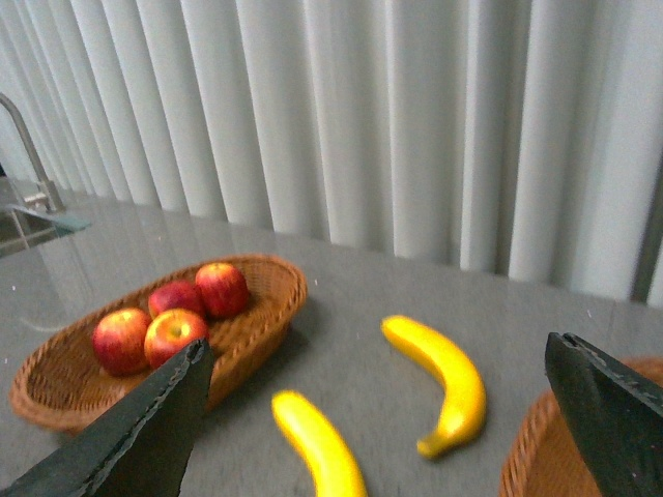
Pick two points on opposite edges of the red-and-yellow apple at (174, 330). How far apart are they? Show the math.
True size ≈ 6.4 cm
Edge pixels: (144, 349), (200, 316)
Apparent size = √((200 - 144)² + (349 - 316)²) = 65 px
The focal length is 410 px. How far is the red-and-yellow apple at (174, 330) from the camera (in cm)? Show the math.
Distance = focal length · true size / apparent size = 410 · 6.4 / 65 = 40.4 cm
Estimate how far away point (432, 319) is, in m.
0.490
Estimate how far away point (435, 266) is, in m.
0.597
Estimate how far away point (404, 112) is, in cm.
61.9
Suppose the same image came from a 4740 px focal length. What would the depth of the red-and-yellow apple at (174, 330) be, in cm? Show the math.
Distance = focal length · true size / apparent size = 4740 · 6.4 / 65 = 466.7 cm
